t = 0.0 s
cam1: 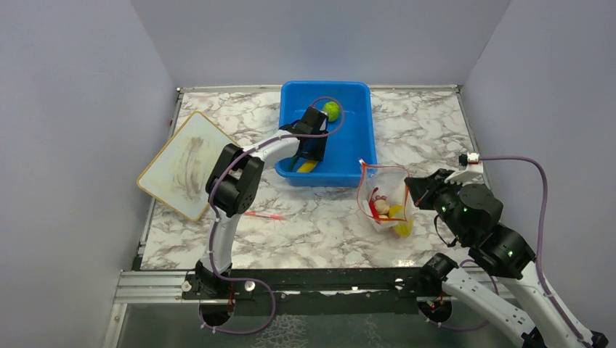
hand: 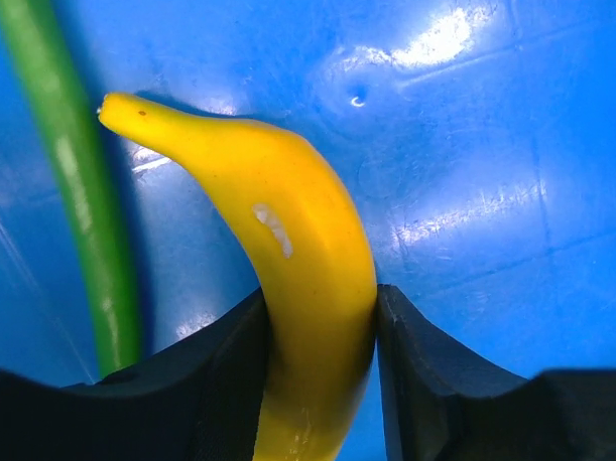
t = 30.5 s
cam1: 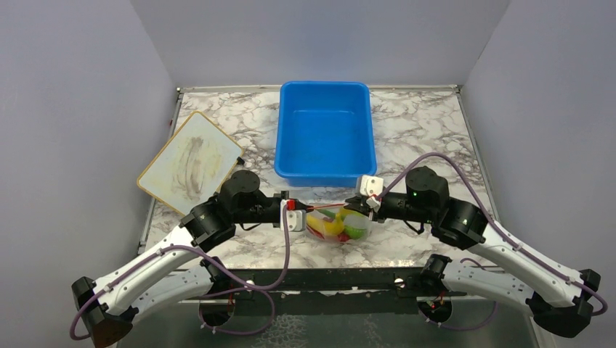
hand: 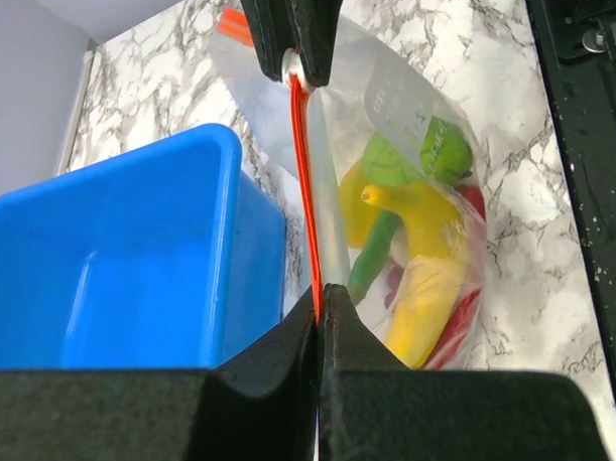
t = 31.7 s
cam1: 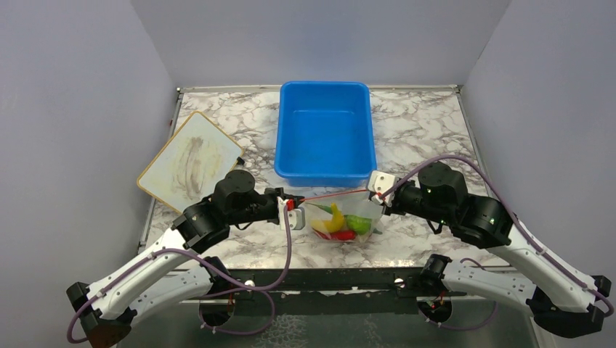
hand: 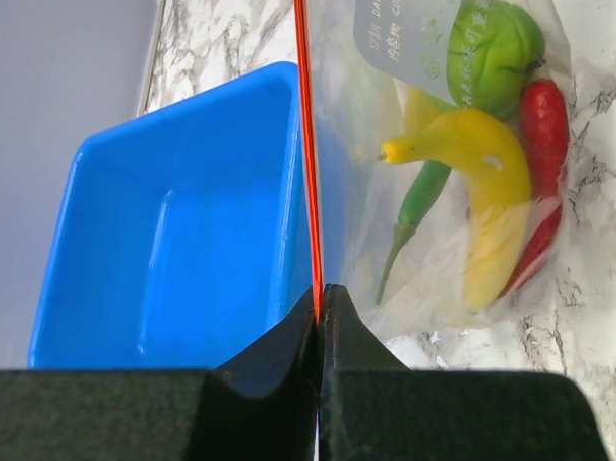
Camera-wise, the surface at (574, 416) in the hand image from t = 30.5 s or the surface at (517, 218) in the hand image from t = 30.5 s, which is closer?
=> the surface at (574, 416) in the hand image from t = 30.5 s
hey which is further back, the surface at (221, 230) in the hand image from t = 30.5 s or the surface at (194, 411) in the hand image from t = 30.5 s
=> the surface at (221, 230) in the hand image from t = 30.5 s
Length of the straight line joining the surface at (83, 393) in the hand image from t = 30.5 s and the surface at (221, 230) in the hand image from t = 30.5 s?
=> 30.5 cm
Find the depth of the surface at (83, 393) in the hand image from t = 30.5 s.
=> 3.4 cm
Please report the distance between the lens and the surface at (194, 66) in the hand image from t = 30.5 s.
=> 65.7 cm
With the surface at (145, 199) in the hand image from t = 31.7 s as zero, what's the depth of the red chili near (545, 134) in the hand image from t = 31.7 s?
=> -41.3 cm
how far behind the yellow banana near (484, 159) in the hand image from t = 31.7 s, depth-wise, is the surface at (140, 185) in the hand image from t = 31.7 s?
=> 42.2 cm
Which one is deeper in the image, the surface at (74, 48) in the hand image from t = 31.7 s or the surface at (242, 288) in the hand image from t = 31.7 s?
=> the surface at (74, 48) in the hand image from t = 31.7 s
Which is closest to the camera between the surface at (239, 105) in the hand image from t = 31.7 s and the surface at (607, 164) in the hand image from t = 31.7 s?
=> the surface at (607, 164) in the hand image from t = 31.7 s
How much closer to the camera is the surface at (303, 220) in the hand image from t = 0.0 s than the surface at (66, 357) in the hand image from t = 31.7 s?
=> 42.8 cm
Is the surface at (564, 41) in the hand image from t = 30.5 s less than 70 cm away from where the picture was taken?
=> yes
